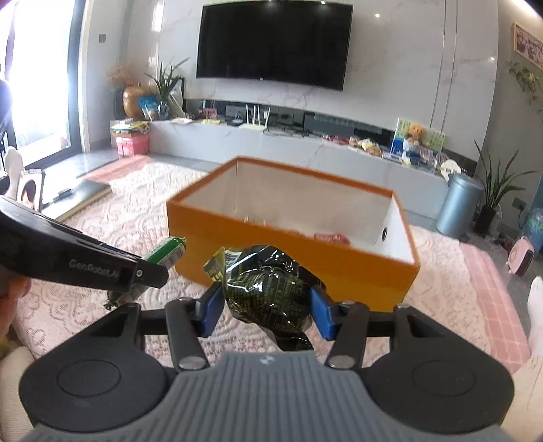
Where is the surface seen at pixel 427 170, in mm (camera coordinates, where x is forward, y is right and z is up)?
(1464, 1085, 410)

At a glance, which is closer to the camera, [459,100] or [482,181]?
[459,100]

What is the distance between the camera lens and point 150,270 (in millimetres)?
162

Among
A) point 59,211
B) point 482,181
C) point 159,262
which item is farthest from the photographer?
point 482,181

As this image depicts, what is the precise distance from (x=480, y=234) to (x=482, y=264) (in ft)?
4.95

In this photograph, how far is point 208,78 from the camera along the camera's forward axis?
6.074 ft

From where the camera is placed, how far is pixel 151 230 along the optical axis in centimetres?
44.2

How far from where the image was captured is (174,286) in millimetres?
334

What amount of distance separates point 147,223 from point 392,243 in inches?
17.27

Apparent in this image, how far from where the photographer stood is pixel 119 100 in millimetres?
2027

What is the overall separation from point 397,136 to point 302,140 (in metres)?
0.72

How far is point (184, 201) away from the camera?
317mm

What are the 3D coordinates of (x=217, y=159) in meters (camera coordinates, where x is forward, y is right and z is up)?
(1.922, -0.406, 0.553)

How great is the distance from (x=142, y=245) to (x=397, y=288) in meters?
0.39

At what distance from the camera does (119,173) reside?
0.64m

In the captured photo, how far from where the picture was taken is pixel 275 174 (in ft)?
1.46

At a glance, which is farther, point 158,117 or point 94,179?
point 158,117

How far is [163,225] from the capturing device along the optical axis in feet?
1.51

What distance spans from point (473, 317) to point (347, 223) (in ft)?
0.99

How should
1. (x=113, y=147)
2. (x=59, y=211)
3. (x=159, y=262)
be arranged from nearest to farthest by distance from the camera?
(x=159, y=262) → (x=59, y=211) → (x=113, y=147)

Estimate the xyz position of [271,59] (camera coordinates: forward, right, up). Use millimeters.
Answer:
(1549, 17, 1237)

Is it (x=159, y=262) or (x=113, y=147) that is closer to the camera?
(x=159, y=262)

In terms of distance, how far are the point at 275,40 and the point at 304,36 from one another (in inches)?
8.53
